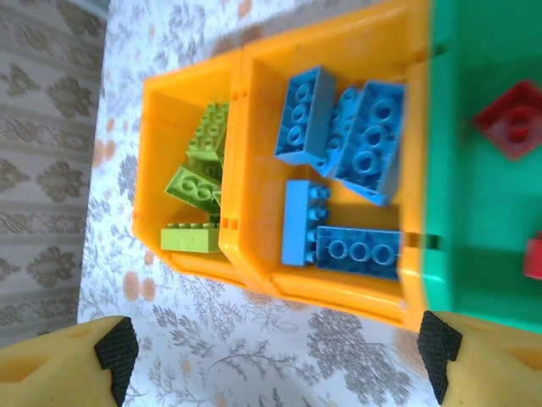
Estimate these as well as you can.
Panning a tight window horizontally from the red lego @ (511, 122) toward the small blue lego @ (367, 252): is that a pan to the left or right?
Left.
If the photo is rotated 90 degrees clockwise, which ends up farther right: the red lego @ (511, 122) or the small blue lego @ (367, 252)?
The red lego.
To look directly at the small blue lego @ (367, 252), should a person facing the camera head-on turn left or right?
Left.
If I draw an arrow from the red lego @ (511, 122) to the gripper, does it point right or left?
Left.
